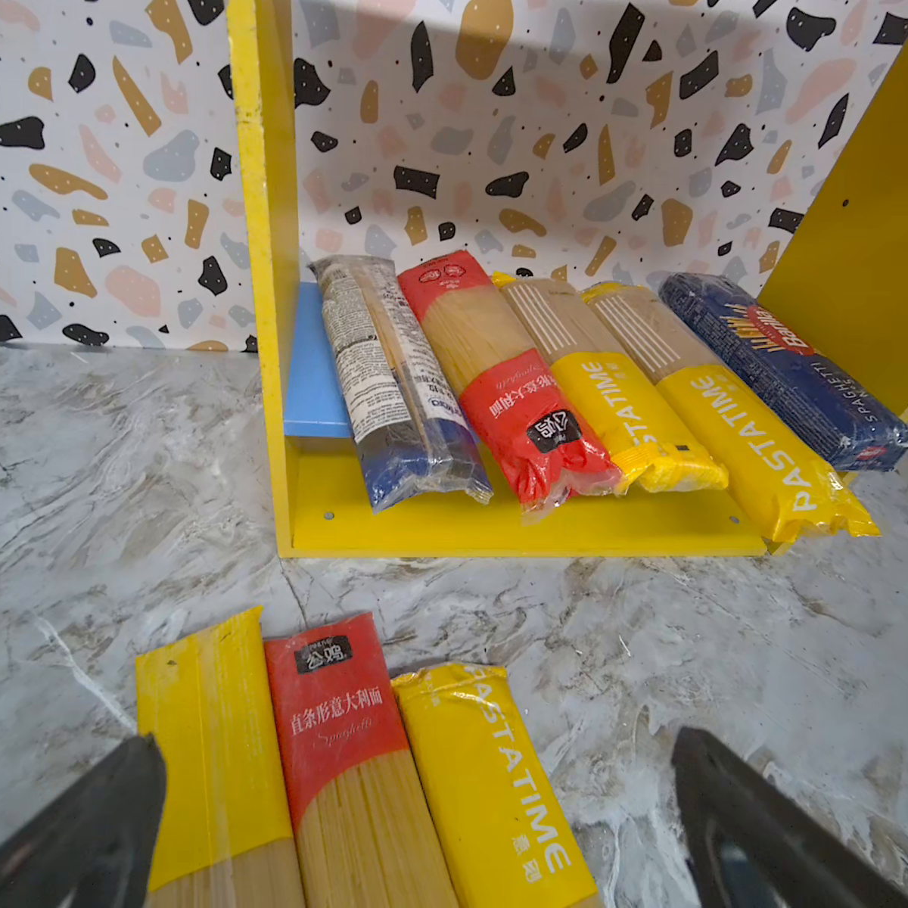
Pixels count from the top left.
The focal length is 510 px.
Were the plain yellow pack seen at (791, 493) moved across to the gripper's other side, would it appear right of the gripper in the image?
No
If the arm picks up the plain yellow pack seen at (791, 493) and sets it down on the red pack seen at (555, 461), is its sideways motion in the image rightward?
No
